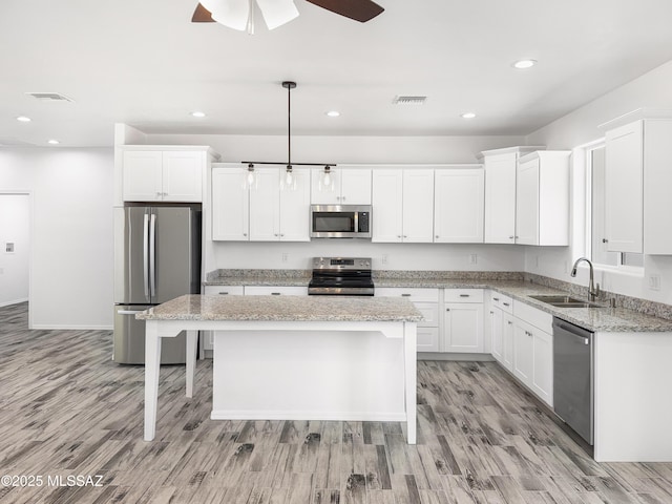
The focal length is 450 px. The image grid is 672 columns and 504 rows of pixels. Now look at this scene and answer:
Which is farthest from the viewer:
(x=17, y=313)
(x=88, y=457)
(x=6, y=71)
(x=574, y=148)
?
(x=17, y=313)

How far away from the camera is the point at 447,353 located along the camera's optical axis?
16.8 feet

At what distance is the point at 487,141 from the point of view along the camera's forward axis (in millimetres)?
5516

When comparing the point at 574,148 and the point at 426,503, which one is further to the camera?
the point at 574,148

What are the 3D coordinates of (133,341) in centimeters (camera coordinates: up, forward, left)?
(-96, 482, 216)

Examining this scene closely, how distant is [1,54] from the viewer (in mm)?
3084

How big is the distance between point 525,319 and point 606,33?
227 centimetres

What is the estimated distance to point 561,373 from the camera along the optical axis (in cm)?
321

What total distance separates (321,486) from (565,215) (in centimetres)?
334

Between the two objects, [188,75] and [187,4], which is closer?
[187,4]

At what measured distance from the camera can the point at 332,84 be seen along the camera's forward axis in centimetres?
363

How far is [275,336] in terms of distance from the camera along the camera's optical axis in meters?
3.31

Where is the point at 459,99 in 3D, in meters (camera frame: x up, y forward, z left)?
(1.35, 3.99, -1.09)

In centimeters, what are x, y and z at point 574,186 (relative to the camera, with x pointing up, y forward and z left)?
(62, 423, -224)

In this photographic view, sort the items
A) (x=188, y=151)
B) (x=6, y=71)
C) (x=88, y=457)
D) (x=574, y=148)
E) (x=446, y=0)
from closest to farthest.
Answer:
(x=446, y=0)
(x=88, y=457)
(x=6, y=71)
(x=574, y=148)
(x=188, y=151)

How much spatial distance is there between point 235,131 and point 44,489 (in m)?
4.06

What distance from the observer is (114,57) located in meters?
3.10

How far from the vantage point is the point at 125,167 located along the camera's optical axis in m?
4.99

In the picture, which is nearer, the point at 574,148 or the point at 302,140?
the point at 574,148

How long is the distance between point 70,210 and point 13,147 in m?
1.26

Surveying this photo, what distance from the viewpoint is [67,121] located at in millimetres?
4918

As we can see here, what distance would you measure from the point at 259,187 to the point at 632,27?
3760 millimetres

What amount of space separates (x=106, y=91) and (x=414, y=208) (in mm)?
3314
